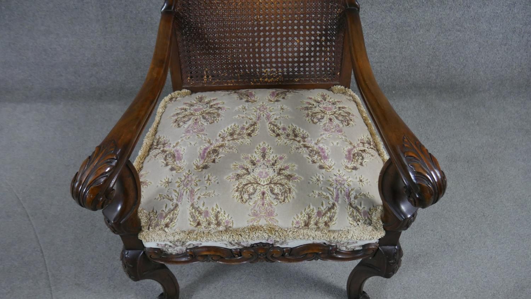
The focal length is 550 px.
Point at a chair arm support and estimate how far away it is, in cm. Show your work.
Location: (126, 127)
Opposite edges: (84, 207), (172, 1)
Apparent size = √((172 - 84)² + (207 - 1)²) = 224 px
Actual size ≈ 44.5 cm
Depth = focal length × actual size / apparent size = 550 × 44.5 / 224 = 109.3 cm
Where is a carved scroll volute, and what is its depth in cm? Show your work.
Location: (422, 174)
Opposite edges: (406, 136), (431, 204)
Apparent size = √((431 - 406)² + (204 - 136)²) = 72 px
Actual size ≈ 13.6 cm
Depth = focal length × actual size / apparent size = 550 × 13.6 / 72 = 103.9 cm
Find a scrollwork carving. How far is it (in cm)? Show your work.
Location: (260, 254)
Opposite edges: (148, 256), (375, 251)
Apparent size = √((375 - 148)² + (256 - 251)²) = 227 px
Actual size ≈ 51.9 cm
Depth = focal length × actual size / apparent size = 550 × 51.9 / 227 = 125.7 cm
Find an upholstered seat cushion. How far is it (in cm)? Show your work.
Location: (260, 169)
Opposite edges: (141, 173), (381, 167)
Apparent size = √((381 - 141)² + (173 - 167)²) = 240 px
Actual size ≈ 55.6 cm
Depth = focal length × actual size / apparent size = 550 × 55.6 / 240 = 127.4 cm
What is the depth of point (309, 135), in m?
1.35
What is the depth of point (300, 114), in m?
1.42
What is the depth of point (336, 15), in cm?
150.0
